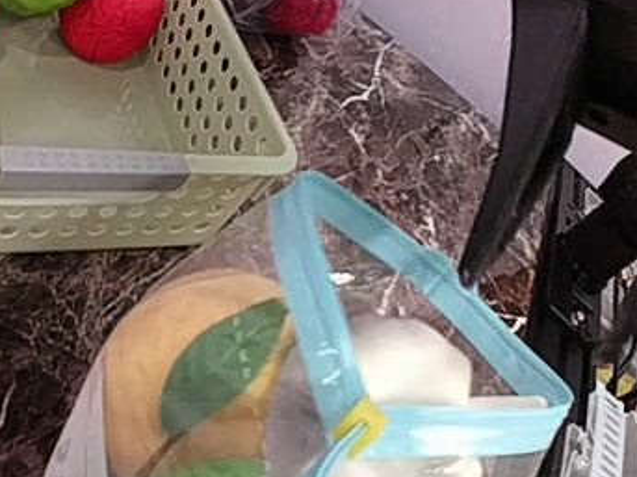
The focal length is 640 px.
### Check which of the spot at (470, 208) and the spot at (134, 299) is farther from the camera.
the spot at (470, 208)

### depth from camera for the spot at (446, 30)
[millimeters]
728 mm

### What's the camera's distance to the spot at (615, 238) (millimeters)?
531 mm

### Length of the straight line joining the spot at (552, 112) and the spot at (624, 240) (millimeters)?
428 mm

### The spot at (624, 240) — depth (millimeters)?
524 mm

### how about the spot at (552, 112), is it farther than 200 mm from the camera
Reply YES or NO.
NO

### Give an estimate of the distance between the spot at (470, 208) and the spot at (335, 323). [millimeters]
411 mm

